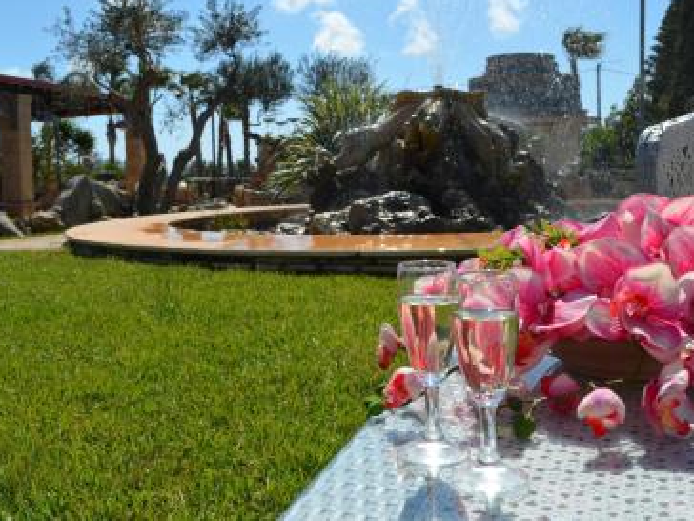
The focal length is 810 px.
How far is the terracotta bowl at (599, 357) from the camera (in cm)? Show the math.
Opposite edges: (554, 355), (660, 364)
Physical size ~ 16.1 cm
Size in pixels = sqrt((660 - 554)**2 + (364 - 355)**2) = 106 px
Depth = focal length * physical size / size in pixels = 810 * 16.1 / 106 = 123.0 cm
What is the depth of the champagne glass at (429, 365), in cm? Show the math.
Opposite edges: (426, 259), (432, 469)
Physical size ~ 29.7 cm
Size in pixels = sqrt((432 - 426)**2 + (469 - 259)**2) = 210 px
Depth = focal length * physical size / size in pixels = 810 * 29.7 / 210 = 114.6 cm
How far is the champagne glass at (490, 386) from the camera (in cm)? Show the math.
Opposite edges: (487, 270), (493, 503)
Physical size ~ 28.9 cm
Size in pixels = sqrt((493 - 487)**2 + (503 - 270)**2) = 233 px
Depth = focal length * physical size / size in pixels = 810 * 28.9 / 233 = 100.5 cm
